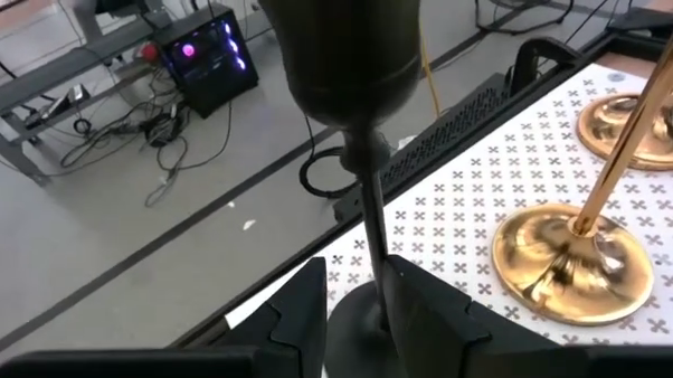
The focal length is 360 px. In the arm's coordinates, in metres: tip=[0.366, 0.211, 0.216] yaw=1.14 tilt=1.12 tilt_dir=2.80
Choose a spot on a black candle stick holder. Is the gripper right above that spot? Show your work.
Black candle stick holder: at (351, 67)
Going straight down, the gripper lands at: (351, 268)
Offset right in the image: about 0.008 m
Offset up in the image: about -0.002 m
Image right, in the arm's axes = (cos(yaw), sin(yaw)) = (cos(1.14), sin(1.14)) = (0.418, 0.909)
Image up, in the arm's axes = (-sin(yaw), cos(yaw)) = (-0.909, 0.418)
Move = offset right * image right + offset up * image up = 0.008 * (0.418, 0.909) + (-0.002) * (-0.909, 0.418) = (0.005, 0.006) m
Goal = tip + move = (0.366, 0.211) + (0.005, 0.006) = (0.371, 0.217) m
Distance to move = sqrt(0.005^2 + 0.006^2) = 0.008 m
Lined up (within 0.02 m)? 0.008 < 0.02, so yes
